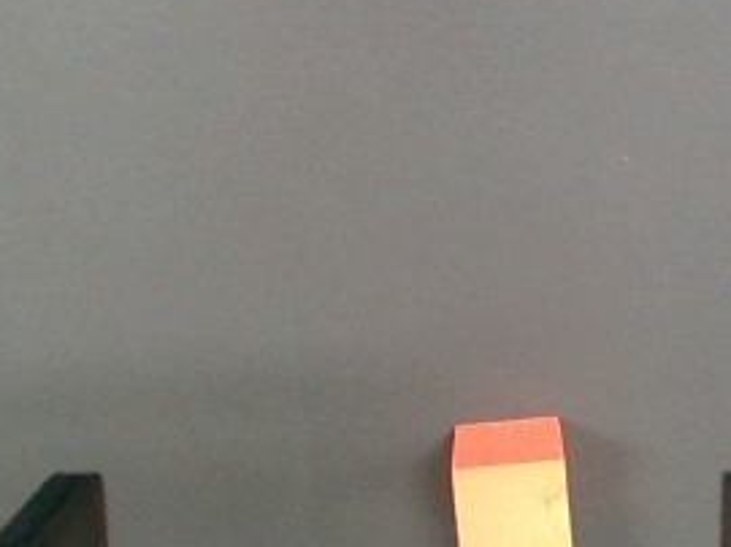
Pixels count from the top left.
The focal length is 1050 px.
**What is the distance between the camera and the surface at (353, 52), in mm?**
582 millimeters.

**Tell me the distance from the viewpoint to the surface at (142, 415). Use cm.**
65.0 centimeters.

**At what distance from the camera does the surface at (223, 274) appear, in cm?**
62.3 centimeters.

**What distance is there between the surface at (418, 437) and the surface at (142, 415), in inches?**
6.5 inches.

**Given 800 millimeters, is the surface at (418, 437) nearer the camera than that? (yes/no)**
Yes.

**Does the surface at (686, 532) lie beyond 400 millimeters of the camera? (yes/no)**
Yes.

